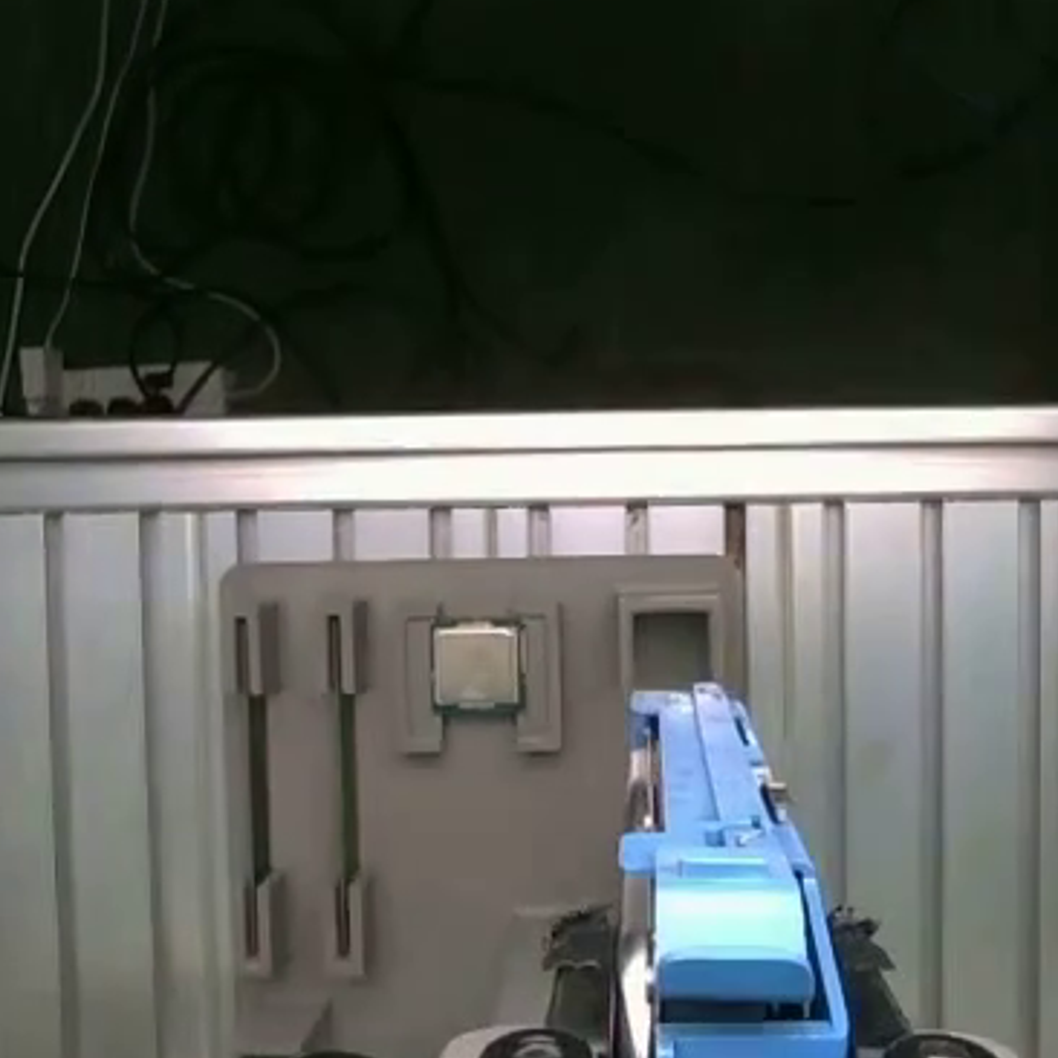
the square silver processor chip near x=472, y=651 width across (cm): 3.4
